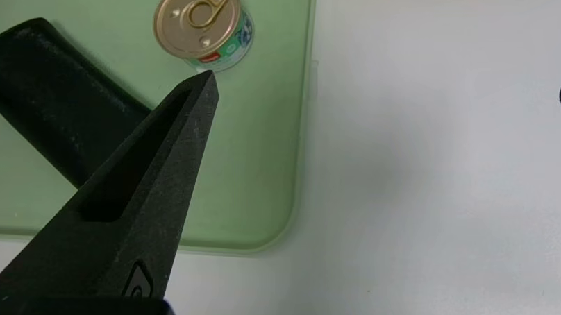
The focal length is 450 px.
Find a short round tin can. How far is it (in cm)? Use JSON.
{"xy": [201, 19], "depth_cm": 32.3}
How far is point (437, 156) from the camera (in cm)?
30.2
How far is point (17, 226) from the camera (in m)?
0.331
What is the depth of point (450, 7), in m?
0.335
